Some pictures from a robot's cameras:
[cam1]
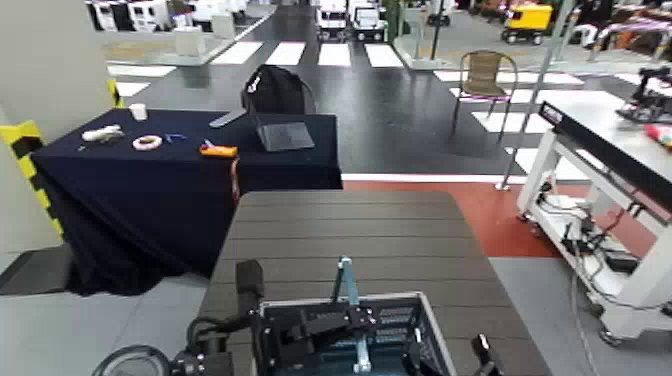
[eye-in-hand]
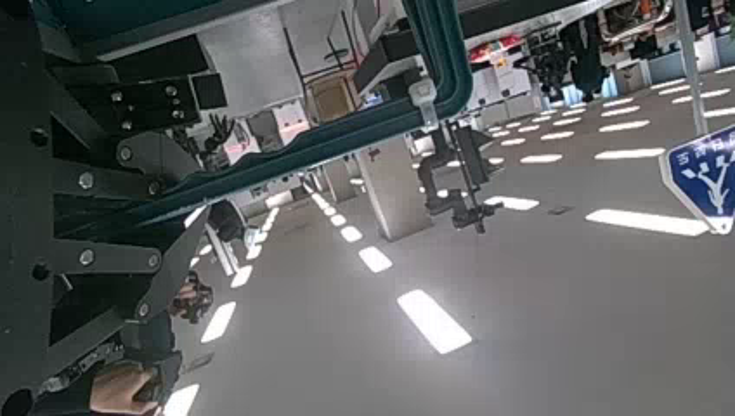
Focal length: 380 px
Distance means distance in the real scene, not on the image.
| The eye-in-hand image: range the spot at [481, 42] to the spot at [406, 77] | 35 cm |
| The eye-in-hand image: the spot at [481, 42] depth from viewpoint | 164 cm |
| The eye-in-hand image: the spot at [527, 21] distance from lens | 154 cm |
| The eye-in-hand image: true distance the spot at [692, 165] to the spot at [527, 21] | 103 cm |
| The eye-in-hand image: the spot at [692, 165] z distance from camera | 172 cm |
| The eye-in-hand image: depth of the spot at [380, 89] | 177 cm |
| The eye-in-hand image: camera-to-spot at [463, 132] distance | 429 cm |
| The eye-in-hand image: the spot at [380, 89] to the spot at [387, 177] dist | 384 cm |
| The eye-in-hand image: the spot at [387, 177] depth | 560 cm |
